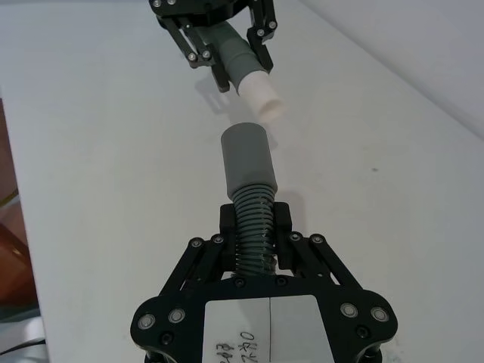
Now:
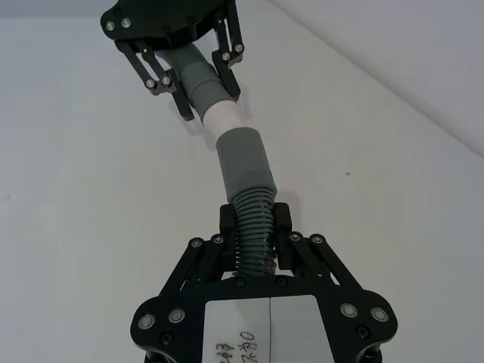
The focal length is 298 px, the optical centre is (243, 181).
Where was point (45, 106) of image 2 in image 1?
[88, 96]
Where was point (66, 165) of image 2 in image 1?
[109, 152]
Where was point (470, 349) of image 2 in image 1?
out of view
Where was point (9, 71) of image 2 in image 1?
[54, 62]
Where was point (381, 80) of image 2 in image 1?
[412, 81]
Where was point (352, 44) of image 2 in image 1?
[383, 45]
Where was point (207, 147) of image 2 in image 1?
hidden
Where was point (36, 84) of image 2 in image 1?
[79, 75]
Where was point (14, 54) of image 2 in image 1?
[59, 46]
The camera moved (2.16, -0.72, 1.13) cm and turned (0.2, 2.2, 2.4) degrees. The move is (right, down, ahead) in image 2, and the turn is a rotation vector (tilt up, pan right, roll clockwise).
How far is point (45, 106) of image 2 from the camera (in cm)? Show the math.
Same point in image 1: (88, 96)
Lens distortion: small
With the camera's turn undone = (88, 96) rotated by (-0.2, -2.2, -2.4) degrees = (70, 102)
Shift in x = 70 - 45 = 25 px
Pixels from centre = 70 - 243 = -173 px
Depth = (focal length * move right - pixels from centre * move ahead) / shift = (298 * 2.16 - (-173) * 1.13) / 25 = (643.68 - (-195.49)) / 25 = 839.17 / 25 = 33.6 cm
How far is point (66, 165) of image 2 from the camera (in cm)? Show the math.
Same point in image 1: (109, 152)
Lens distortion: small
With the camera's turn undone = (109, 152) rotated by (-0.2, -2.2, -2.4) degrees = (94, 159)
Shift in x = 94 - 66 = 28 px
Pixels from centre = 94 - 243 = -149 px
Depth = (focal length * move right - pixels from centre * move ahead) / shift = (298 * 2.16 - (-149) * 1.13) / 28 = (643.68 - (-168.37)) / 28 = 812.05 / 28 = 29.0 cm
